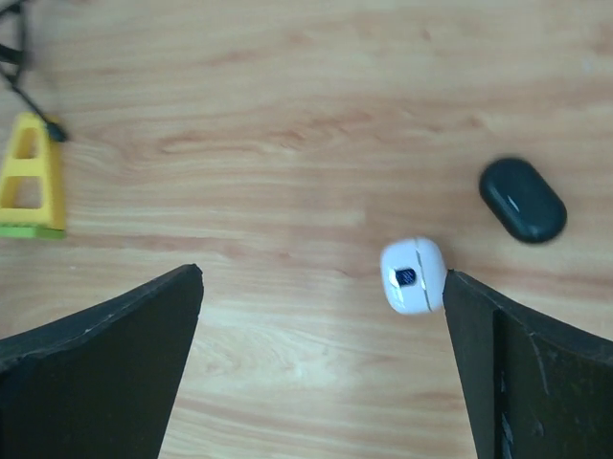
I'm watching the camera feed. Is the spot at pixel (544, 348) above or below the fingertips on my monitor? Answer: Below
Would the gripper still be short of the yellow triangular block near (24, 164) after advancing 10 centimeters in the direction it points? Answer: Yes
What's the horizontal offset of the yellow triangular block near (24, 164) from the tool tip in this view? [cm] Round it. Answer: 33 centimeters to the left
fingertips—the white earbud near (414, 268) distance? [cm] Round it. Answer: 15 centimeters
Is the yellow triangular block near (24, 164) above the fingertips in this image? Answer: Yes
